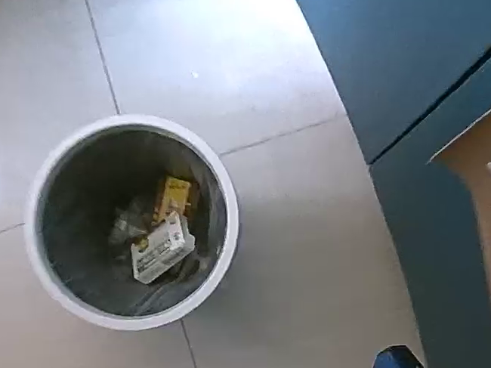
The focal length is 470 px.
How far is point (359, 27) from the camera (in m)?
0.519
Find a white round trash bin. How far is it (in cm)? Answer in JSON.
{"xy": [112, 162], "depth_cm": 60.8}
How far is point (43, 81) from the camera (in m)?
0.808
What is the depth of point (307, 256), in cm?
69.1
